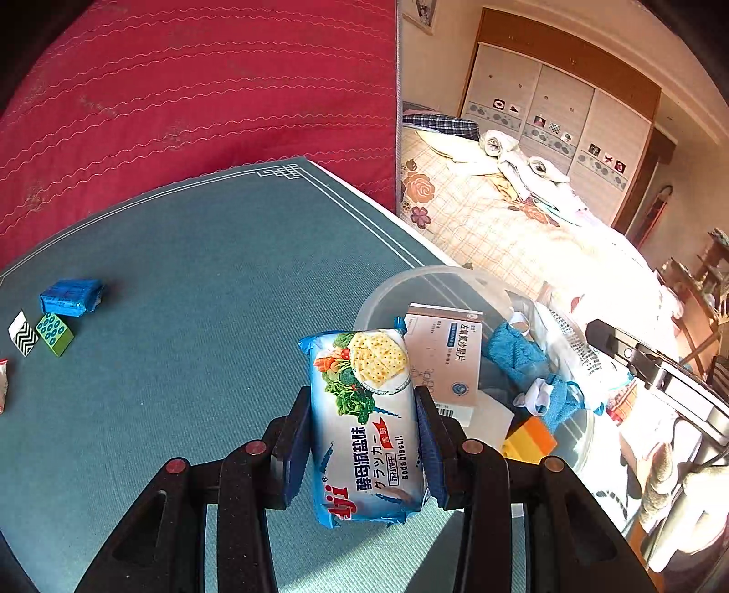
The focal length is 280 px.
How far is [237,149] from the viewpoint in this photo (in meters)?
0.442

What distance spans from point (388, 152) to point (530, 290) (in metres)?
0.639

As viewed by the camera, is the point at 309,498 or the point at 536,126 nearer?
the point at 309,498

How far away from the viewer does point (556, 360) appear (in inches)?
7.25

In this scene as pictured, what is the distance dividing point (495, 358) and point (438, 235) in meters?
0.801

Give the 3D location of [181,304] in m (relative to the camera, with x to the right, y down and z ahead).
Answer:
(-0.167, -0.014, 0.214)

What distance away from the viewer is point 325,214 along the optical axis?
350 millimetres

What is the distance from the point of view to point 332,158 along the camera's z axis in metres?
0.597

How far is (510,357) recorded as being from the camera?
20.6 centimetres

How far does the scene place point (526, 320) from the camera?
0.215m

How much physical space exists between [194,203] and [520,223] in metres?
0.971

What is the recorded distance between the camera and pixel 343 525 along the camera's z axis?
0.433ft

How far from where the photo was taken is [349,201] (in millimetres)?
386

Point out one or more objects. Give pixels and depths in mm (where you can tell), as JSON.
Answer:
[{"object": "teal table", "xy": [205, 283], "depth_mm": 237}, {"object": "clear bowl", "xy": [438, 283]}]

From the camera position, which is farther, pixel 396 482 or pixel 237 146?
pixel 237 146

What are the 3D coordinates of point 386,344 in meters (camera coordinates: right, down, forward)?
(0.008, 0.010, 0.114)

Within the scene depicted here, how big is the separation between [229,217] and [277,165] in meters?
0.204

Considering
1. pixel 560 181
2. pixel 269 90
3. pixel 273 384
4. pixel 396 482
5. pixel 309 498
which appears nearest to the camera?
pixel 396 482
